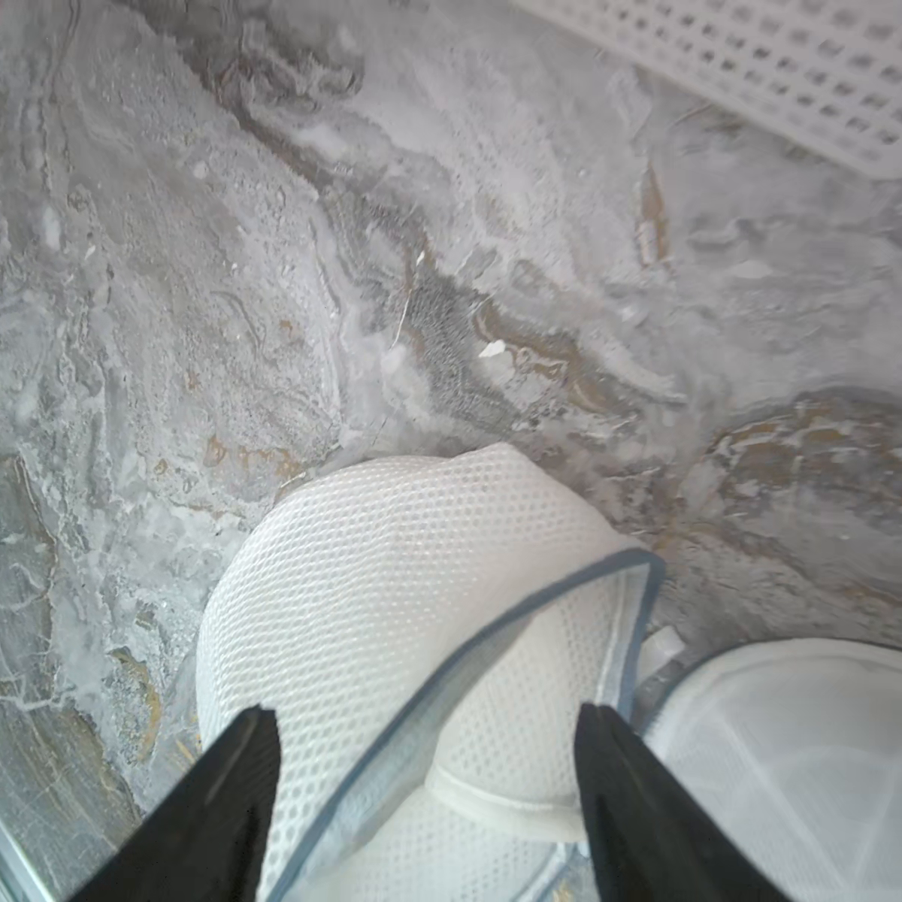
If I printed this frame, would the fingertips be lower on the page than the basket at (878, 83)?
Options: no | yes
yes
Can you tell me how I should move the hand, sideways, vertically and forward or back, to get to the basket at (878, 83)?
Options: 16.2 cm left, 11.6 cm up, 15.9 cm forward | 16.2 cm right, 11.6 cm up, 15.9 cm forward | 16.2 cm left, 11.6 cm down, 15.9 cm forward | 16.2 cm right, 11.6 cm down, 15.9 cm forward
16.2 cm right, 11.6 cm up, 15.9 cm forward
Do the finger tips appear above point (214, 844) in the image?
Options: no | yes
yes
